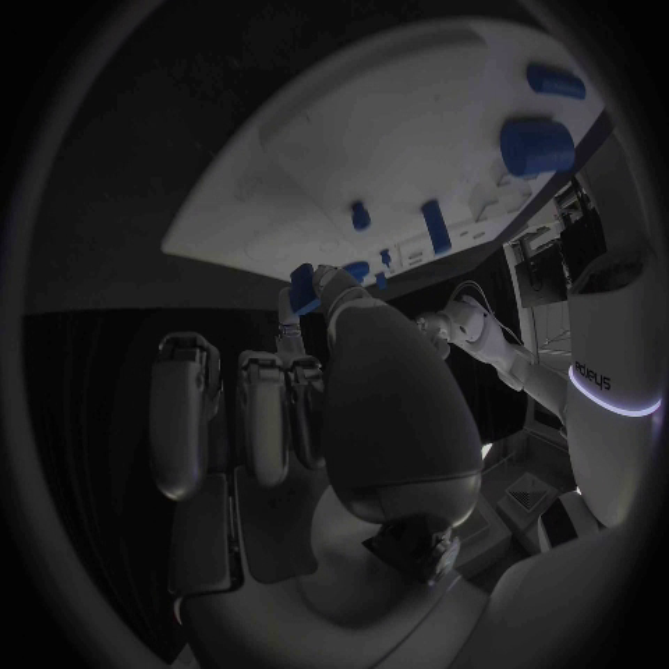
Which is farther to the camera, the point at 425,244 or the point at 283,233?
the point at 425,244

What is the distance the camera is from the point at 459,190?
139mm

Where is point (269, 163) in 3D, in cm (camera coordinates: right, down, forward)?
(-3.4, -7.7, 8.7)

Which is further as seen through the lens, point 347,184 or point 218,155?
point 347,184

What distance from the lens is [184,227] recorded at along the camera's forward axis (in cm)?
10.2

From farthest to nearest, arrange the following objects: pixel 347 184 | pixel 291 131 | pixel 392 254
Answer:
pixel 392 254
pixel 347 184
pixel 291 131

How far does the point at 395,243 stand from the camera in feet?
0.787

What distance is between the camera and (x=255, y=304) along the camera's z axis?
1.072 feet

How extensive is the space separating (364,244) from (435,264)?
300 millimetres

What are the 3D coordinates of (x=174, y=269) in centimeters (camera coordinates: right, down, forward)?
(-15.6, -5.2, 14.7)

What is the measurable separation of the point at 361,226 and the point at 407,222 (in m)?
0.071

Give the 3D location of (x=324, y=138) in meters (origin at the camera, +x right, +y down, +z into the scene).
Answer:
(-0.003, -0.076, 0.072)

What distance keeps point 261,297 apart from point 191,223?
204 millimetres

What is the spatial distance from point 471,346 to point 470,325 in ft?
0.156

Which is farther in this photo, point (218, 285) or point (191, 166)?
point (218, 285)

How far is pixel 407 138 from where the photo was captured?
7.7 cm

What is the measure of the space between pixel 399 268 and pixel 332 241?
0.707 feet

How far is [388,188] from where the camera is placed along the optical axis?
4.53 inches

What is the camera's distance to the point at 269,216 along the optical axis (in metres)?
0.131

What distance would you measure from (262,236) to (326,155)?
3.54 inches

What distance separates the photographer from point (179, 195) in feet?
0.279

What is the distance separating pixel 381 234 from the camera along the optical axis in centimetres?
18.1

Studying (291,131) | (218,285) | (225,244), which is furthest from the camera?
(218,285)
